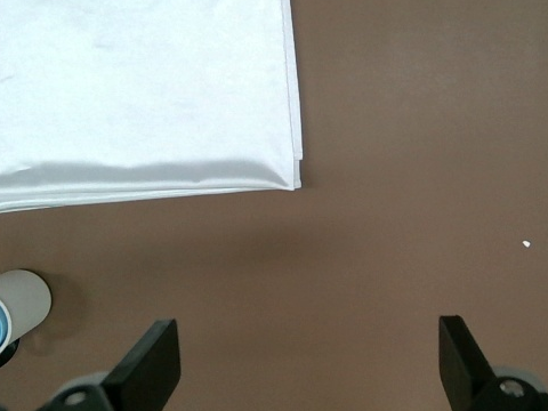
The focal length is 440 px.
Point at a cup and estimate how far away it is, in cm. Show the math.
Pixel: (13, 300)
Opposite edges: (11, 271), (11, 357)
Span in the image = 357 − 271 = 86 px
Actual span ≈ 11.8 cm
Depth = focal length × actual span ÷ span in the image = 440 × 11.8 ÷ 86 = 60.4 cm
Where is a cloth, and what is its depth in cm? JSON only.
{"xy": [135, 58], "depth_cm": 59.4}
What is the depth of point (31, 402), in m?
0.644
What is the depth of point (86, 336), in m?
0.632
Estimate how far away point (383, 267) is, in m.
0.613
